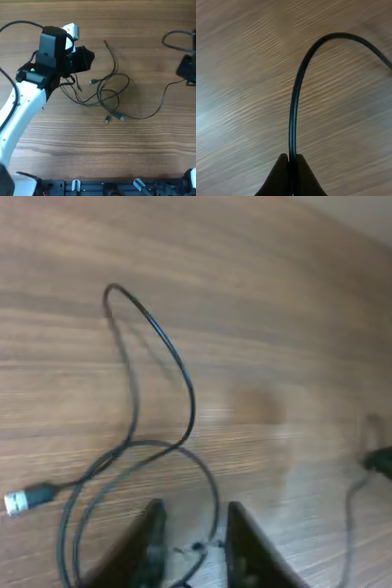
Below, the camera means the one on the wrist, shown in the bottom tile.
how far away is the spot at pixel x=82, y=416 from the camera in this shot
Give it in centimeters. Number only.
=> 28.8
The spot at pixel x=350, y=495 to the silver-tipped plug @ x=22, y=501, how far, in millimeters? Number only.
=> 408
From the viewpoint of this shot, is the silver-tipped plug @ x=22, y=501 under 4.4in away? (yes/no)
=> No.
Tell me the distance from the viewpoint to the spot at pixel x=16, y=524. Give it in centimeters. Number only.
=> 24.8
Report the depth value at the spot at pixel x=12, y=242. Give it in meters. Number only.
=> 0.281
